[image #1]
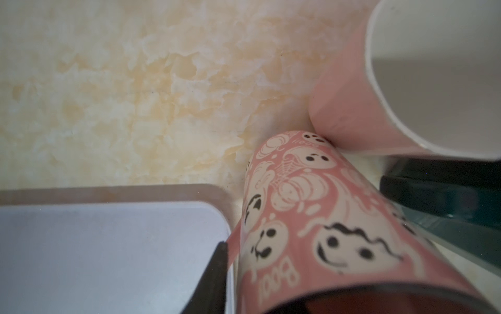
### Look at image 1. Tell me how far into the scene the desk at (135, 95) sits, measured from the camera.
7.8 inches.

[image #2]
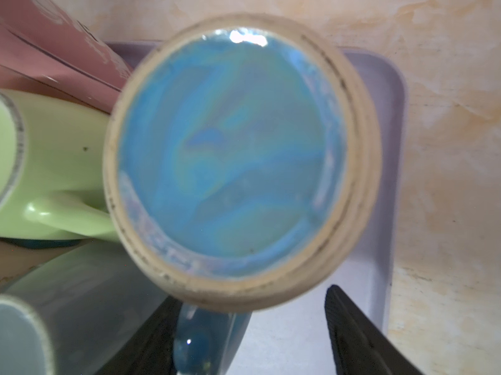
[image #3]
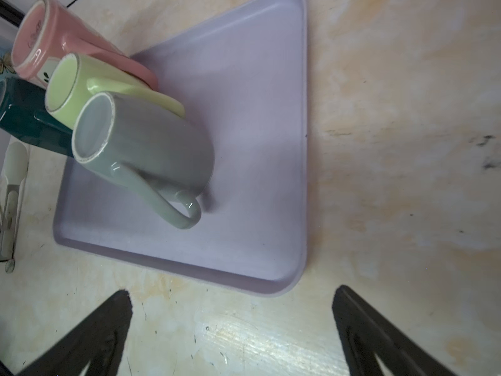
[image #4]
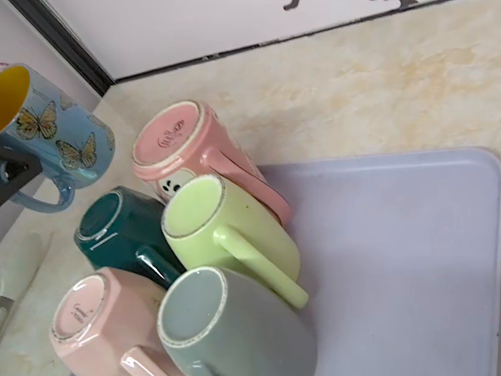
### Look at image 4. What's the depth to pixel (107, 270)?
12.9 inches.

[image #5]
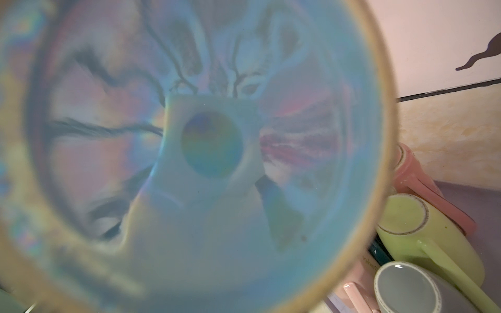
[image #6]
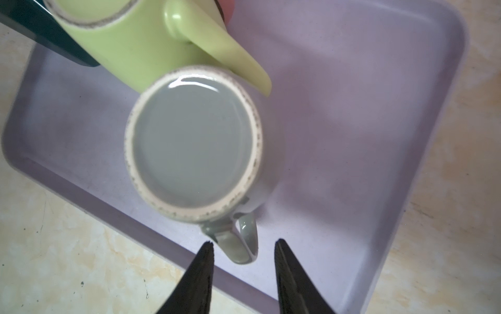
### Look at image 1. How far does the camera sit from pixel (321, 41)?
7.6 inches.

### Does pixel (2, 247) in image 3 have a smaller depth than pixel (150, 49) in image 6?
Nope.

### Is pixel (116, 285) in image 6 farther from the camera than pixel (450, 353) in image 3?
Yep.

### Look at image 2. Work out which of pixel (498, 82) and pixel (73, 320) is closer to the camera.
Pixel (73, 320).

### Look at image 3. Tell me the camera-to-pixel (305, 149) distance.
7.2 inches.

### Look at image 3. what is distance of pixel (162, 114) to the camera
6.8 inches.

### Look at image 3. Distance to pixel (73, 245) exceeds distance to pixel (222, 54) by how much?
1.8 inches.

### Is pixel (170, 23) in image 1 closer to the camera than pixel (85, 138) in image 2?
Nope.

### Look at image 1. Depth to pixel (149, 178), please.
7.6 inches.

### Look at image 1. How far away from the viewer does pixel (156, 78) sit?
7.8 inches.

